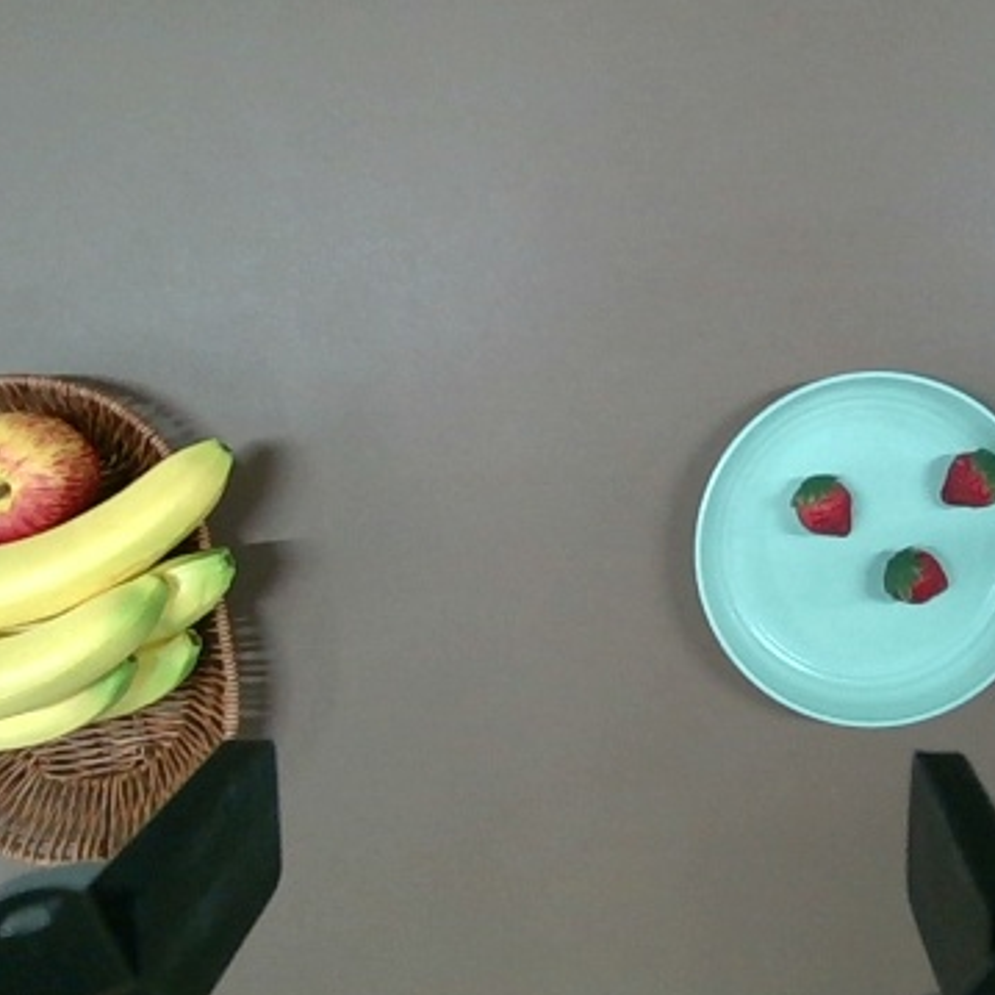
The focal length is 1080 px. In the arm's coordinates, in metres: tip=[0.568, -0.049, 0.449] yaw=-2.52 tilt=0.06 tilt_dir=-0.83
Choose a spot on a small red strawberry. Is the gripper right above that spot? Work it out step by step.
Small red strawberry: at (824, 503)
Going straight down, the gripper lands at: (653, 494)
Offset right in the picture ~ 0.094 m
Offset up in the picture ~ -0.003 m
Picture right, in the arm's axes = (cos(yaw), sin(yaw)) = (cos(-2.52), sin(-2.52)) = (-0.813, -0.582)
Picture up, in the arm's axes = (-sin(yaw), cos(yaw)) = (0.582, -0.813)
Move = offset right * picture right + offset up * picture up = 0.094 * (-0.813, -0.582) + (-0.003) * (0.582, -0.813) = (-0.078, -0.052) m
Goal = tip + move = (0.568, -0.049) + (-0.078, -0.052) = (0.490, -0.101) m
Distance to move = sqrt((-0.078)**2 + (-0.052)**2) = 0.094 m
Lined up (within 0.02 m)? 0.094 >= 0.02, so no
